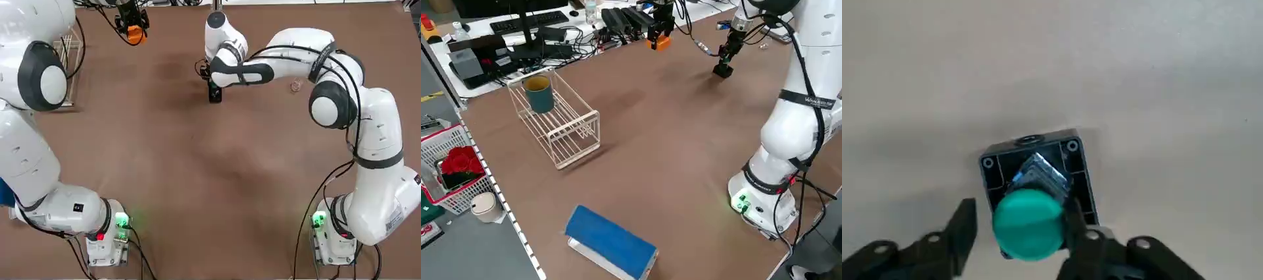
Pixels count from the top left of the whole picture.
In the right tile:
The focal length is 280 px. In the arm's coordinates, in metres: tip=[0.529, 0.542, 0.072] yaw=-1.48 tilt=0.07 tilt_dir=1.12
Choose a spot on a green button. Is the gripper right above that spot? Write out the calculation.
Green button: pixel (1028, 224)
Where the gripper would land: (1022, 207)
Offset right in the image: about 0.005 m
Offset up in the image: about -0.002 m
Image right, in the arm's axes = (cos(yaw), sin(yaw)) = (cos(-1.48), sin(-1.48)) = (0.091, -0.996)
Image up, in the arm's axes = (-sin(yaw), cos(yaw)) = (0.996, 0.091)
Move = offset right * image right + offset up * image up = 0.005 * (0.091, -0.996) + (-0.002) * (0.996, 0.091) = (-0.002, -0.005) m
Target = tip + move = (0.529, 0.542) + (-0.002, -0.005) = (0.527, 0.537) m
Length of the move = sqrt((-0.002)^2 + (-0.005)^2) = 0.005 m
Lined up (within 0.02 m)? 0.005 < 0.02, so yes
